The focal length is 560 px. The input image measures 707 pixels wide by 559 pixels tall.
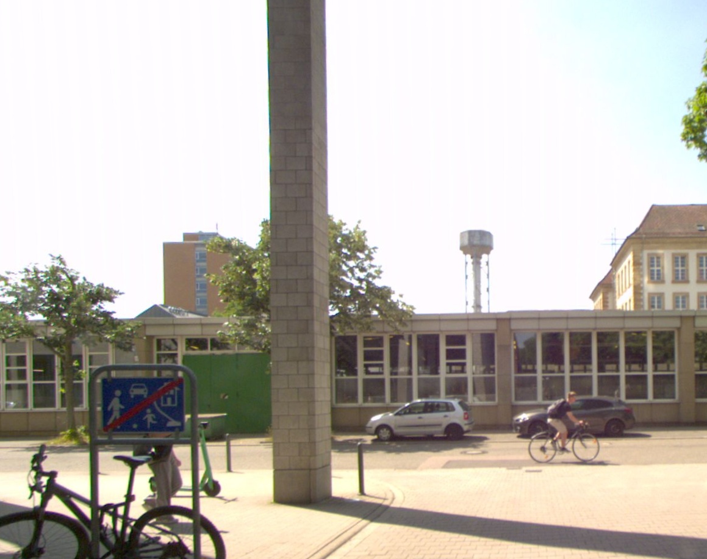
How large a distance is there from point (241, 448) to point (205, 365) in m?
6.67

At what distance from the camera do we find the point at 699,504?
6.84 metres

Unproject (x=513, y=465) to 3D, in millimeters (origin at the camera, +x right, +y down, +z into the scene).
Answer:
(3766, 4414, 12729)

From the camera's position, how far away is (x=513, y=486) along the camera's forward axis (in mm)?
9847

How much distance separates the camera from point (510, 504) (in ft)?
26.0

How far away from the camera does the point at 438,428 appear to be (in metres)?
19.0

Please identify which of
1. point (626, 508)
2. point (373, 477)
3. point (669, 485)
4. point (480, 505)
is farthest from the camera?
point (373, 477)

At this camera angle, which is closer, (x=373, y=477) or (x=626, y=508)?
(x=626, y=508)

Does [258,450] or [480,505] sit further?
[258,450]

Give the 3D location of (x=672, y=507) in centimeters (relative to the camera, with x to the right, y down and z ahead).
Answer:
(451, 320, 679)

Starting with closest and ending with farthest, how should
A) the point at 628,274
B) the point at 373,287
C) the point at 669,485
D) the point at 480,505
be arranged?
the point at 480,505
the point at 669,485
the point at 373,287
the point at 628,274

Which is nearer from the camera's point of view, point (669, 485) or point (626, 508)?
point (626, 508)

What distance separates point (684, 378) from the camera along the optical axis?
19802 mm

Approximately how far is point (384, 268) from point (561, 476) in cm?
1320

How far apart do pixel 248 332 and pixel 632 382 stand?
15.1m

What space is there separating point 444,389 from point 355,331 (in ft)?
14.3

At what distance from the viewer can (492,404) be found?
74.0 feet

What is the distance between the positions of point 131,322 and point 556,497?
874 inches

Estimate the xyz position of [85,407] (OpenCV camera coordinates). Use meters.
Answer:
(-1.84, 0.96, 4.68)

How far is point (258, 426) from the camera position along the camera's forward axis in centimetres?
2542

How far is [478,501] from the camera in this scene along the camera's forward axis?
8.43 metres

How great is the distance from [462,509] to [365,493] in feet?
6.77

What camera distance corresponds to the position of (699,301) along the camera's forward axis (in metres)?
54.4
